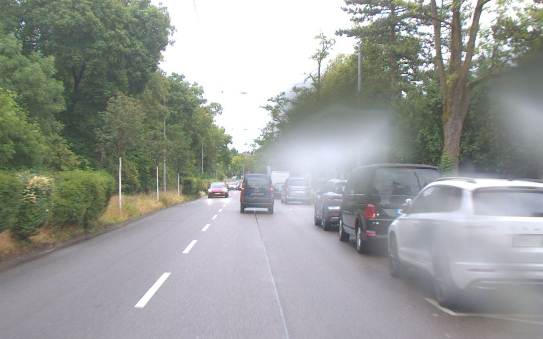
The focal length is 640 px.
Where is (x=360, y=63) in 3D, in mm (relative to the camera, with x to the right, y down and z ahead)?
(6527, -7459, 47362)

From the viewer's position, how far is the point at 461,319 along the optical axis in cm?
734

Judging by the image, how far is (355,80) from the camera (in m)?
49.6

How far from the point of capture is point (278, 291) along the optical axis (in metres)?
9.03

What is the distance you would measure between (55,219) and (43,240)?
49.0 inches

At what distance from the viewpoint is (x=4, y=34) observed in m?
40.6

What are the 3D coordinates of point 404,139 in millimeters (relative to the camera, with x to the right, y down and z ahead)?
(5996, -1299, 28794)

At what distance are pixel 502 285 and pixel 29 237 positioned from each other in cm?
1105

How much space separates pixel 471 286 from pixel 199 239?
9.79 metres

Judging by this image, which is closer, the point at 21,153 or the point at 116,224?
the point at 116,224

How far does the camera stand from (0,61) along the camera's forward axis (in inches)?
1287

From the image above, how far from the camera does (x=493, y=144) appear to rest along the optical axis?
70.1ft

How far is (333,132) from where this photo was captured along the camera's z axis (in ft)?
183

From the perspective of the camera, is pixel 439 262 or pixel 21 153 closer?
pixel 439 262

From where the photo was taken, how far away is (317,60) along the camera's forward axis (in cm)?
5272

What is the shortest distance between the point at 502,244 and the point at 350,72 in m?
46.2

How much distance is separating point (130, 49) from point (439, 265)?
38.0 meters

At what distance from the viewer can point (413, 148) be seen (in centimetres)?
2898

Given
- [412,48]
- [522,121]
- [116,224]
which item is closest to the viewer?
[522,121]

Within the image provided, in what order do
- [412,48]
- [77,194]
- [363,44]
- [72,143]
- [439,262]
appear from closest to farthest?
[439,262] → [77,194] → [412,48] → [72,143] → [363,44]

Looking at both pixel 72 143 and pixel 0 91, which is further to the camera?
pixel 72 143

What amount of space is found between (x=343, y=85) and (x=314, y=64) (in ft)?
11.2

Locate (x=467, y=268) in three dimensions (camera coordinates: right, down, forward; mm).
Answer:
(2346, 1136, 7684)
